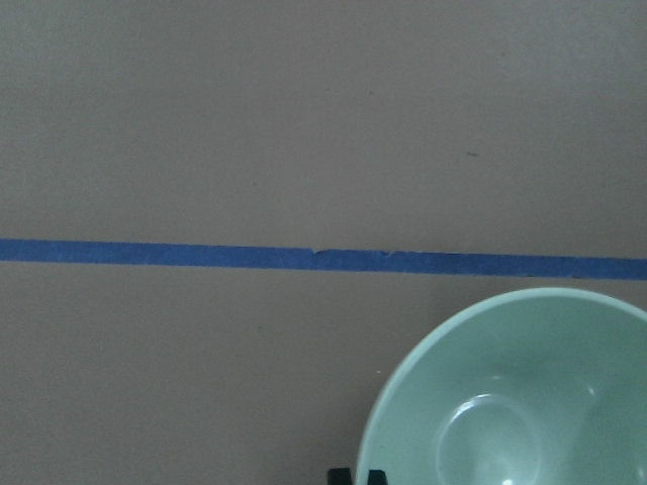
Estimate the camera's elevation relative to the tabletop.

203 millimeters.

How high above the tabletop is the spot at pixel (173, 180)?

0 millimeters.

